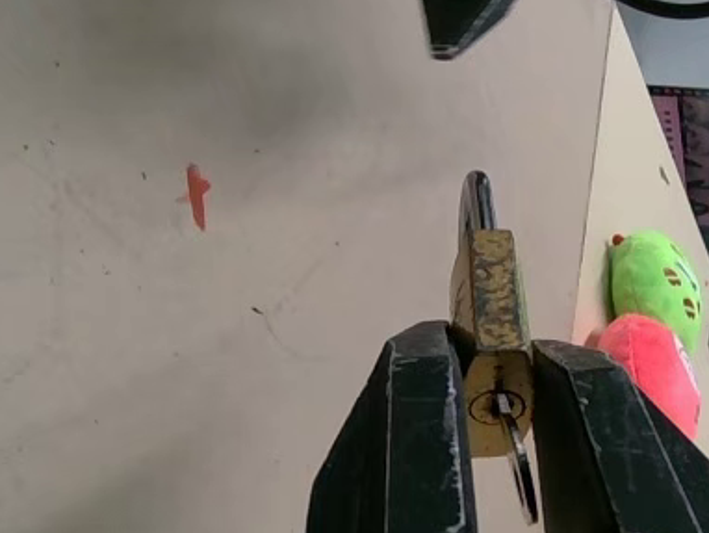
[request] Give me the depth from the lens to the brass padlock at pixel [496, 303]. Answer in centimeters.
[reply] approx. 10.4 centimeters
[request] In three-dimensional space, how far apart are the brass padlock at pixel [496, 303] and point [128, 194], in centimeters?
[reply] approx. 10.7 centimeters
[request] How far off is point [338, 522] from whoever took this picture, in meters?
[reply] approx. 0.067 meters
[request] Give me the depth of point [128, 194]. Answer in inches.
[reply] approx. 7.0 inches
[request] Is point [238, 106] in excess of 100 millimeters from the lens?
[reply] yes
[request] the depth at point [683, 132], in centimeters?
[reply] approx. 90.8 centimeters
